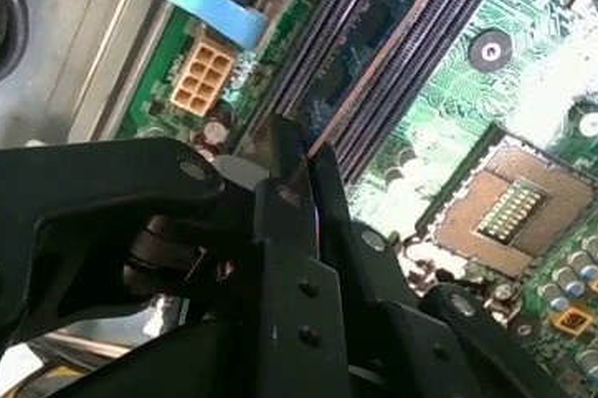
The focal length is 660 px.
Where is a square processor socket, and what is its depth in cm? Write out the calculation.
Pixel: (512, 203)
Opposite edges: (473, 260), (545, 155)
Size in the image = sqrt((545 - 473)^2 + (260 - 155)^2) = 127 px
True size: about 4.0 cm
Depth = focal length * true size / size in the image = 660 * 4.0 / 127 = 20.8 cm
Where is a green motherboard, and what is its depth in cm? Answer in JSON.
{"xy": [575, 147], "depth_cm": 19.2}
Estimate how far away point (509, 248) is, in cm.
20.8
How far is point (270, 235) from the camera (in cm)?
11.1
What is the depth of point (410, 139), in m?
0.189
